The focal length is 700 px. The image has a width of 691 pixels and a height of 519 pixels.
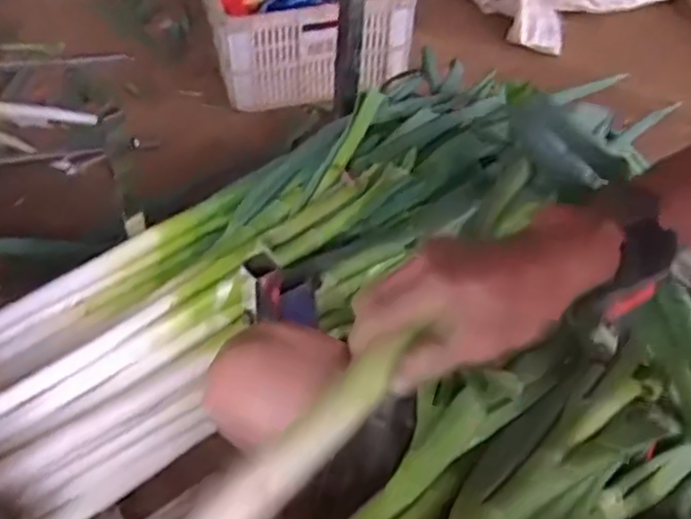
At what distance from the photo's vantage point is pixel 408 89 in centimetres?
109.4

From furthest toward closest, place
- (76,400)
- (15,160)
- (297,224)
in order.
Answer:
(15,160) > (297,224) > (76,400)

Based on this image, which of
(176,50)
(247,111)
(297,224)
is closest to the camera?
(297,224)

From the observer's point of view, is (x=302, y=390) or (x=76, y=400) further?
(x=76, y=400)

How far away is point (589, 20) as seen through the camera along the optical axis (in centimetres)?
169.0

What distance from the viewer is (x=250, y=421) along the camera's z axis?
519 millimetres

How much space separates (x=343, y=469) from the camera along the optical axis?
494 mm

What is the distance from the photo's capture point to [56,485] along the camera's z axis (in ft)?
2.067

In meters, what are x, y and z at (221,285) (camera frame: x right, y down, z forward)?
(-0.122, 0.025, 0.684)

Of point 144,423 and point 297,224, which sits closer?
point 144,423

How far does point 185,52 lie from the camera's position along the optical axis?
1.631 m

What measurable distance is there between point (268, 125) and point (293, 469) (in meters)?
1.132

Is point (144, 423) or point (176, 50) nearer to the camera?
point (144, 423)

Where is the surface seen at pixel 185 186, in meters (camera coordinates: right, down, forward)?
(-0.326, -0.149, 1.404)

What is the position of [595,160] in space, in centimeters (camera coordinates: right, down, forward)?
(22.0, -8.9, 62.3)

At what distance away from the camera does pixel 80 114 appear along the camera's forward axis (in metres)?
1.382

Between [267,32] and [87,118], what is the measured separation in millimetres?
404

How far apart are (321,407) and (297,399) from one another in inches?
5.00

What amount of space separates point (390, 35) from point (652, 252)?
3.475ft

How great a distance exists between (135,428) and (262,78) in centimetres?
92.3

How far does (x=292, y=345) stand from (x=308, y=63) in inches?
38.68

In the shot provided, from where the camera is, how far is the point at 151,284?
859 millimetres

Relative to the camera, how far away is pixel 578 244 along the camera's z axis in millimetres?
418
